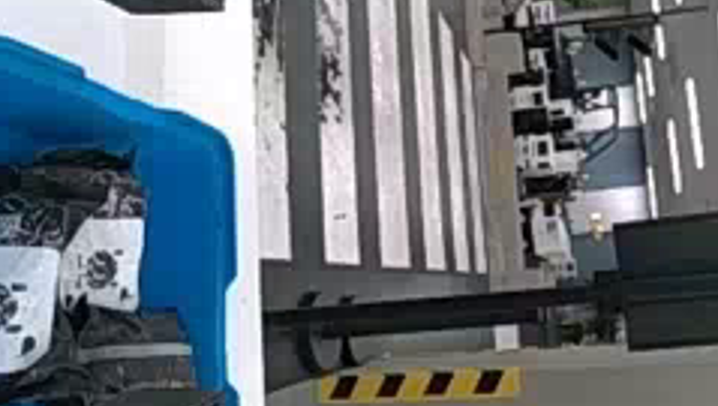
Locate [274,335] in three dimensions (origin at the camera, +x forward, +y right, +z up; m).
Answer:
(2.371, -0.284, -0.464)

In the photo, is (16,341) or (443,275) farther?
(443,275)

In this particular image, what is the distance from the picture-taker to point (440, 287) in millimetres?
4671

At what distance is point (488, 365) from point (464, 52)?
15.490ft

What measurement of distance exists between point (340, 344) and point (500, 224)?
4.831 metres

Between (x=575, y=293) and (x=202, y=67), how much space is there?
119.4 cm

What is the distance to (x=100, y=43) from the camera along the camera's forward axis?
0.540 m

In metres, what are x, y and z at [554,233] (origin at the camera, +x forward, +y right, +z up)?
(9.372, 2.897, -0.448)

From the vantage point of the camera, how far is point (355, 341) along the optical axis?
3.071 metres

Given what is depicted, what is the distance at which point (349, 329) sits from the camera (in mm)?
2639

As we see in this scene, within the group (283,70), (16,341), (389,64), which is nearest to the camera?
(16,341)

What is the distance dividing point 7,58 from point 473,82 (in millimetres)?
6962

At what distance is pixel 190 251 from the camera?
537 millimetres

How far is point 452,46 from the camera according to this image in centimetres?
595.4

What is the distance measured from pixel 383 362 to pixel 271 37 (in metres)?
1.422

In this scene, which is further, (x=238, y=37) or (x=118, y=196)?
(x=238, y=37)

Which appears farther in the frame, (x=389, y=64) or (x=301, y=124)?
(x=389, y=64)

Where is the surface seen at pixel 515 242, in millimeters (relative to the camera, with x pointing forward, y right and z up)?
(7561, 1857, -464)

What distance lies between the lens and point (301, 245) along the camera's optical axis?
263.8 cm

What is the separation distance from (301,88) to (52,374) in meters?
2.433

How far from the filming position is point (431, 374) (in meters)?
2.475

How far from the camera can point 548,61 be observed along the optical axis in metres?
8.773

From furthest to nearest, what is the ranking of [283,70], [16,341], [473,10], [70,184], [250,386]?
[473,10] > [283,70] > [250,386] > [70,184] > [16,341]
